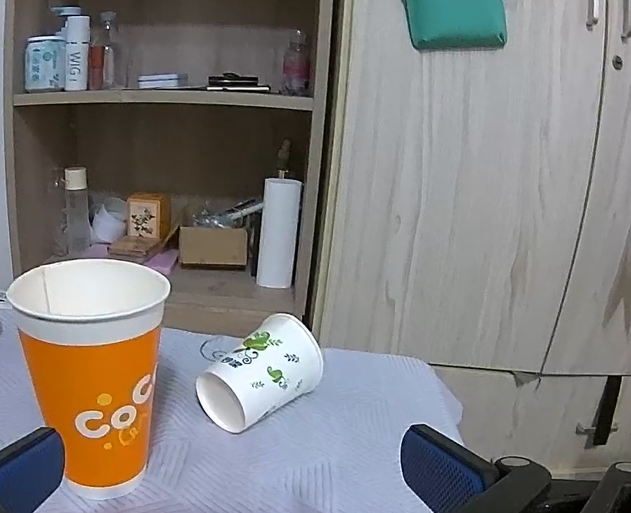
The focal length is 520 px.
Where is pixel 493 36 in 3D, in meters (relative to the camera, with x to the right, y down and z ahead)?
(0.244, -0.292, 0.624)

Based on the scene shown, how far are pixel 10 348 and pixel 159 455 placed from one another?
207 mm

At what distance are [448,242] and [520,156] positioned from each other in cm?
16.4

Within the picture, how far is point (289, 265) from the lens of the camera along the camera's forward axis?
86.2 centimetres

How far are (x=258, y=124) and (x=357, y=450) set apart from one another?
0.753 m

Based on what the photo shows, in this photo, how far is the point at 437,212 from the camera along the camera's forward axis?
0.715 m

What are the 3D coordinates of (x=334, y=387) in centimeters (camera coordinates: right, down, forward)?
(1.8, 11.4, 45.0)

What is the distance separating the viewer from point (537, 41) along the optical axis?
2.116 feet

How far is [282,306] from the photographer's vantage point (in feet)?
2.686

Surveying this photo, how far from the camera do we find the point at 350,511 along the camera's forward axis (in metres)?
0.308

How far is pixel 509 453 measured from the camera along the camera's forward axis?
85.7 centimetres

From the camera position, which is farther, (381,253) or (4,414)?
(381,253)

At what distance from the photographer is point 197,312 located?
78.7 cm

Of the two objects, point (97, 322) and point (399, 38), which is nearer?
point (97, 322)

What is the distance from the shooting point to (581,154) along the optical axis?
696mm

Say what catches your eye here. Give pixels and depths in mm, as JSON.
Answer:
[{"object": "white paper cup", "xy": [261, 373], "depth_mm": 364}, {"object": "worktop", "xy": [307, 500], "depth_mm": 312}, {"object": "orange paper cup", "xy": [96, 381], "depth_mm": 247}]

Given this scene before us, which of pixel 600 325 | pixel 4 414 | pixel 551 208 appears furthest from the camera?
pixel 600 325

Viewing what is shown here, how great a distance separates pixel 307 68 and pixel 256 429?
0.735 metres
